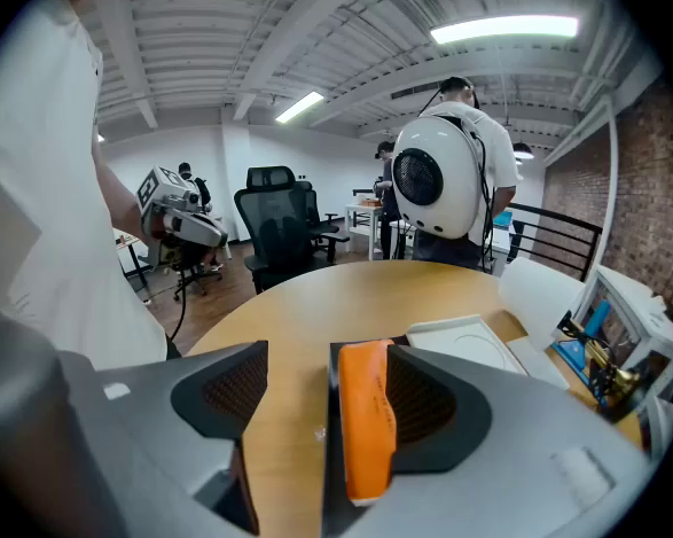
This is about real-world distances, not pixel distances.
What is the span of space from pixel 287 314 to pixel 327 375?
0.21m

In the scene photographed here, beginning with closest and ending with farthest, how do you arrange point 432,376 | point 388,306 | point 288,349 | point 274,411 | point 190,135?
1. point 432,376
2. point 274,411
3. point 288,349
4. point 388,306
5. point 190,135

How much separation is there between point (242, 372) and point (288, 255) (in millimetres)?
1112

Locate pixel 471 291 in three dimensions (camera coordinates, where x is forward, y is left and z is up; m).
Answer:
(0.476, -0.432, -0.075)

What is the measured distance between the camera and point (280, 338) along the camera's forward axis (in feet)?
1.23

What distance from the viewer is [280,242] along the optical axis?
1087mm

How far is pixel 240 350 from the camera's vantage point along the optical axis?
2.65 inches

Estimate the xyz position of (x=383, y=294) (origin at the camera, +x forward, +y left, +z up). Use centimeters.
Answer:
(51.3, -14.2, -7.7)

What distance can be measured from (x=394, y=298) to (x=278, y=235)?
0.86 m

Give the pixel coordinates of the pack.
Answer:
(366, 433)

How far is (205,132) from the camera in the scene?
2429mm

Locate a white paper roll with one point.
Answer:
[546,290]

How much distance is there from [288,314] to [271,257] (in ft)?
2.30

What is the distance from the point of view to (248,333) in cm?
38.6

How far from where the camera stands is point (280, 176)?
1.04 metres

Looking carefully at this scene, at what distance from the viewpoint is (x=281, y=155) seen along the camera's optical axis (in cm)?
353.4

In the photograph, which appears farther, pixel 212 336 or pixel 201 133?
pixel 201 133

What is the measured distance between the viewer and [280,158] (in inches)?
139.60

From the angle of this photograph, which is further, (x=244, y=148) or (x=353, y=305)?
(x=244, y=148)
